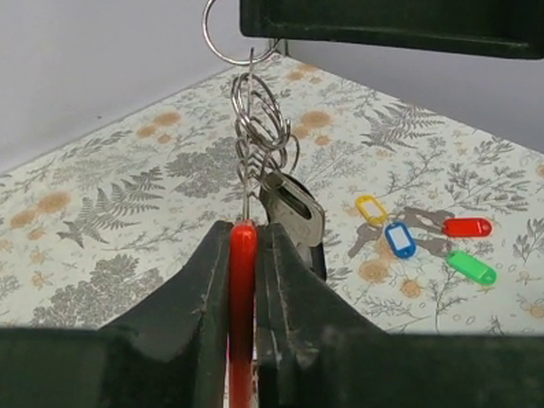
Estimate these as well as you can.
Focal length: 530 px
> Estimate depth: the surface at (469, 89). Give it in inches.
29.3
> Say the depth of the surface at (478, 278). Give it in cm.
50.8
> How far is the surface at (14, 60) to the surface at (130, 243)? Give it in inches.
12.4
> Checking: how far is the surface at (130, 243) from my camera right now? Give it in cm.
58.7
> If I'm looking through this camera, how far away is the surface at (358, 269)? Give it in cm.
53.2
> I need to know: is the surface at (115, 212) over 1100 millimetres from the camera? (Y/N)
N
